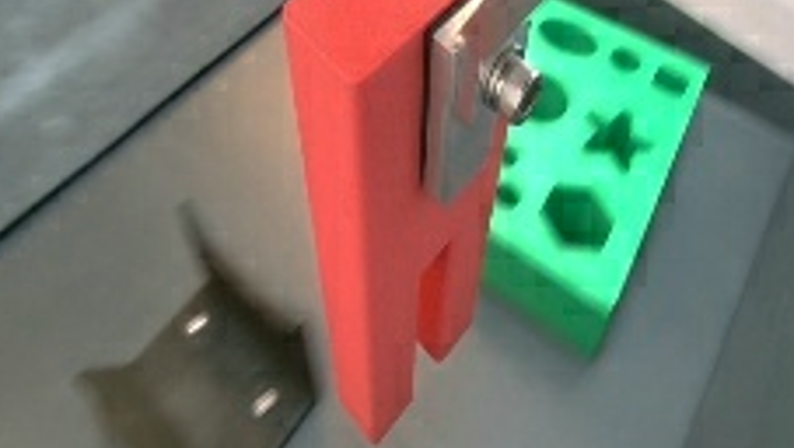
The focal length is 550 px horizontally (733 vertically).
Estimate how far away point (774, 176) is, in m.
0.474
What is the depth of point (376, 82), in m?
0.110
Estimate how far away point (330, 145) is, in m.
0.124
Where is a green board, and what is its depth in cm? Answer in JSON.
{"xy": [578, 190], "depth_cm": 41.2}
